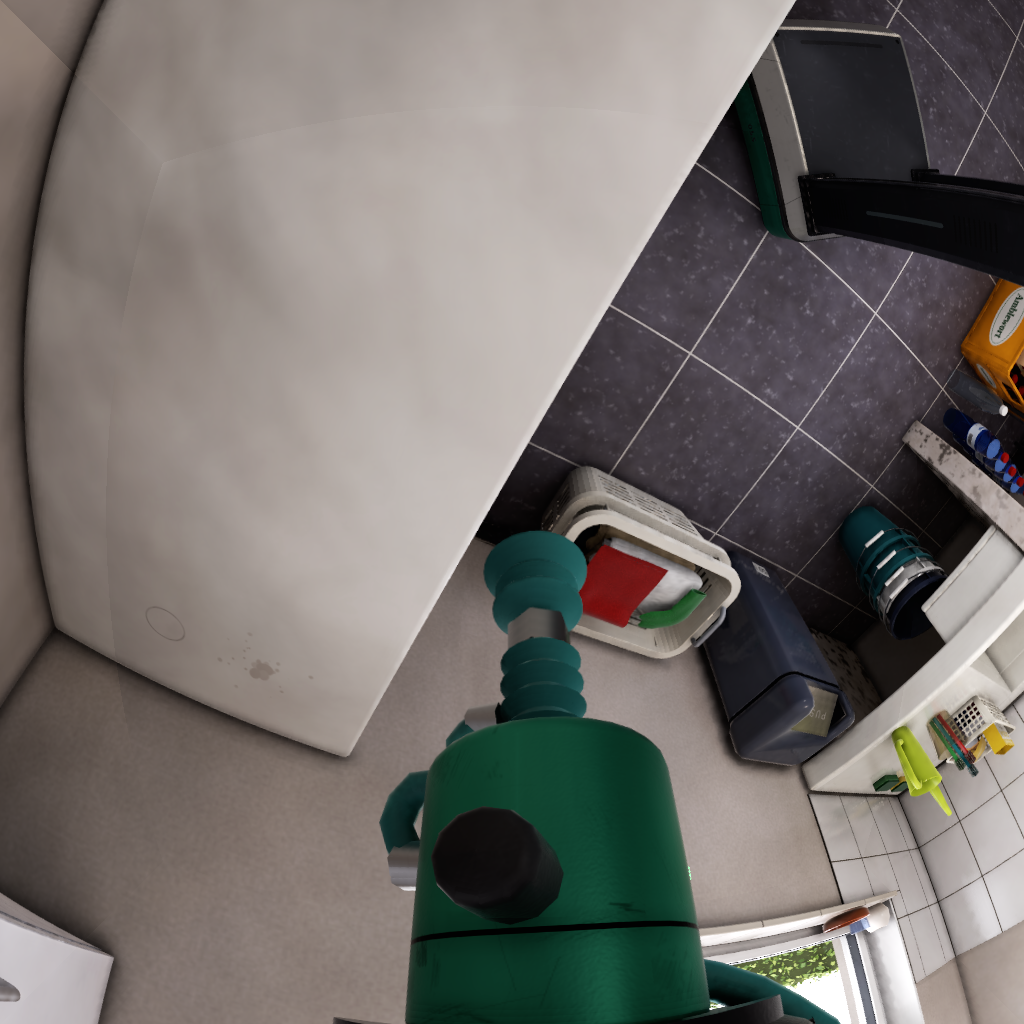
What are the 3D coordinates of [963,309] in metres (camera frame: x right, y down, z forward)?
(1.517, -0.680, 1.170)

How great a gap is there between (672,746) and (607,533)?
59.6 cm

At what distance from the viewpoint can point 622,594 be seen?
51.88 inches

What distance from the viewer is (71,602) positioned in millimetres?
620

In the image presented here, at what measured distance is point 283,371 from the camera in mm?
439

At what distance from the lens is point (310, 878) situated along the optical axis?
61.4 centimetres

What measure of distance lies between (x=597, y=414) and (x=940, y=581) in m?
1.29

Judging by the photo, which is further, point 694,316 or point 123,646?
point 694,316

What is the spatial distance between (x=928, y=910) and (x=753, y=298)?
2143 millimetres

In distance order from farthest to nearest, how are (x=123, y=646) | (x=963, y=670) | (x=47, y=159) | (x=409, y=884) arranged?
(x=963, y=670)
(x=123, y=646)
(x=47, y=159)
(x=409, y=884)

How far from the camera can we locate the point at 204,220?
353 mm

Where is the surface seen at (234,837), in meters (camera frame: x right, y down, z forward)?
(-0.427, 0.501, 0.604)

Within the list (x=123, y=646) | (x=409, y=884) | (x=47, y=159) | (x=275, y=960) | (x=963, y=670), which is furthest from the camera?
(x=963, y=670)

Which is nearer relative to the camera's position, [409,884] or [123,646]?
[409,884]

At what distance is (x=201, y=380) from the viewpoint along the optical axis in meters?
0.44

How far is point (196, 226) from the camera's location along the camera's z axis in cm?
35.5

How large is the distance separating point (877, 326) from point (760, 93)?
819 millimetres

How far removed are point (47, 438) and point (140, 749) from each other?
503 millimetres

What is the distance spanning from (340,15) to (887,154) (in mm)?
1209

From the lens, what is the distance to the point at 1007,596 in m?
0.91

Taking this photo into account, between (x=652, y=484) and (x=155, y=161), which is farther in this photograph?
(x=652, y=484)

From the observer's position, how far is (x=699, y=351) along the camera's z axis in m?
1.32

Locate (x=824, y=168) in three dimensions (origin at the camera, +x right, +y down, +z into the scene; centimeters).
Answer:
(68.9, -75.7, 81.5)
